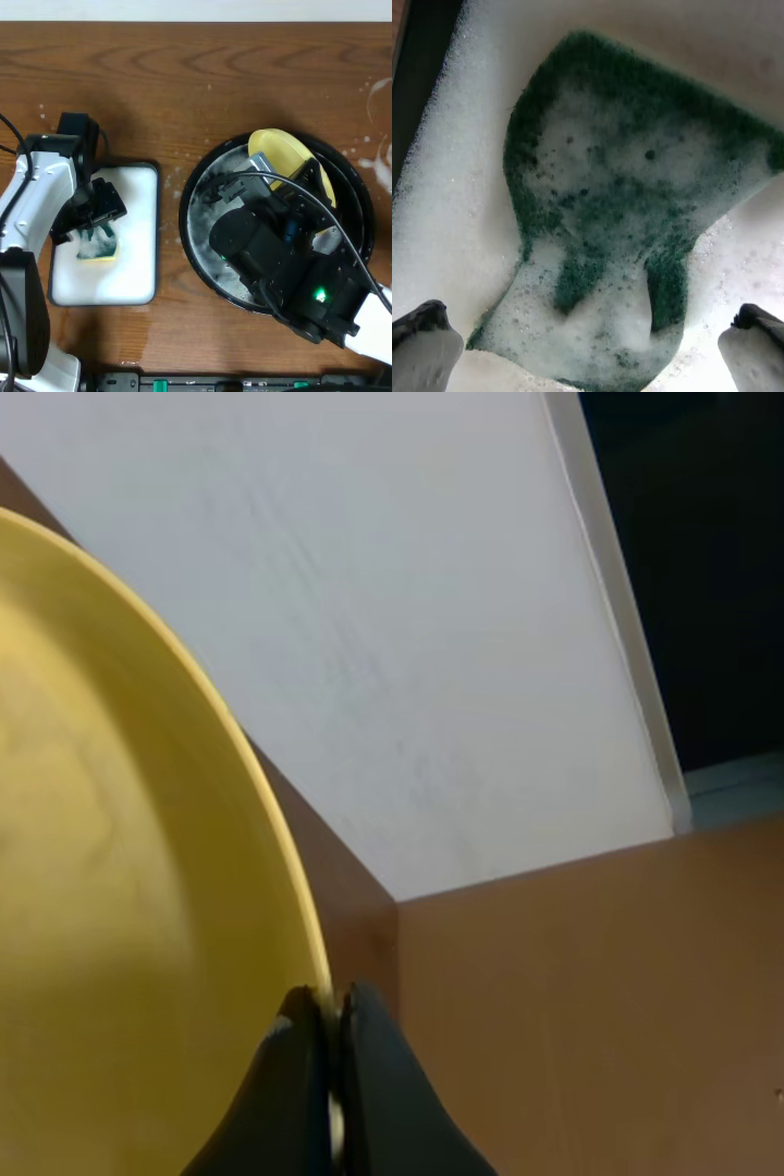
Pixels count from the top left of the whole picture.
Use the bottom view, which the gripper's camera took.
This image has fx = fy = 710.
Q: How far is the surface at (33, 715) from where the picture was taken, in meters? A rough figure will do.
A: Close to 0.12m.
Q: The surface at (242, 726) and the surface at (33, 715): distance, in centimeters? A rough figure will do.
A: It comes to 60cm.
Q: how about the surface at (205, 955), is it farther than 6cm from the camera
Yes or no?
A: Yes
